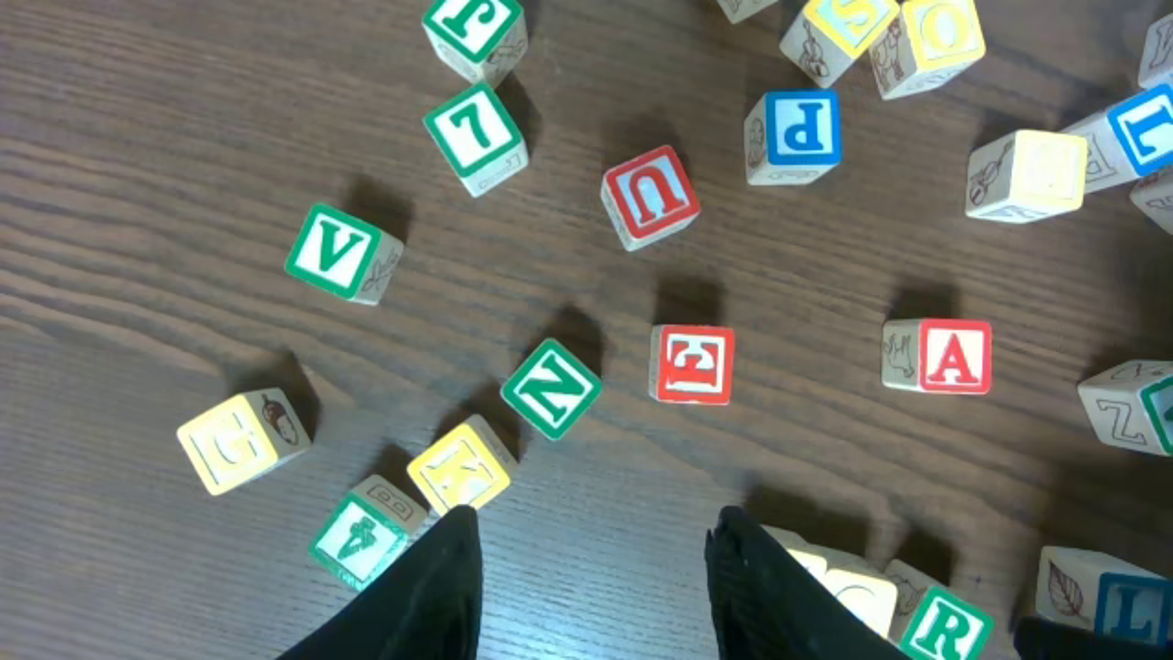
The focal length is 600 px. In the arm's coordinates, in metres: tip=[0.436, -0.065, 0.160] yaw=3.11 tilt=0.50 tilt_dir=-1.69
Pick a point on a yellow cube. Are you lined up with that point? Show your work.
Yellow cube: at (462, 470)
Spot straight below the gripper: (570, 433)
Error right in the image ≈ -0.042 m
Error up in the image ≈ -0.014 m
Image right, in the arm's axes = (cos(yaw), sin(yaw)) = (cos(3.11), sin(3.11)) = (-1.000, 0.032)
Image up, in the arm's axes = (-sin(yaw), cos(yaw)) = (-0.032, -1.000)
Move = error right * image right + error up * image up = -0.042 * (-1.000, 0.032) + (-0.014) * (-0.032, -1.000) = (0.042, 0.013) m
New position = tip + move = (0.436, -0.065) + (0.042, 0.013) = (0.478, -0.052) m
Length of the move = sqrt(0.042^2 + 0.013^2) = 0.044 m
Lined up (within 0.02 m)? 0.044 >= 0.02, so no
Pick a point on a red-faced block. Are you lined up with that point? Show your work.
Red-faced block: at (693, 349)
Spot straight below the gripper: (570, 433)
Error right in the image ≈ 0.048 m
Error up in the image ≈ 0.034 m
Image right, in the arm's axes = (cos(yaw), sin(yaw)) = (cos(3.11), sin(3.11)) = (-1.000, 0.032)
Image up, in the arm's axes = (-sin(yaw), cos(yaw)) = (-0.032, -1.000)
Move = error right * image right + error up * image up = 0.048 * (-1.000, 0.032) + 0.034 * (-0.032, -1.000) = (-0.049, -0.032) m
New position = tip + move = (0.436, -0.065) + (-0.049, -0.032) = (0.387, -0.097) m
Length of the move = sqrt((-0.049)^2 + (-0.032)^2) = 0.059 m
Lined up (within 0.02 m)? 0.059 >= 0.02, so no
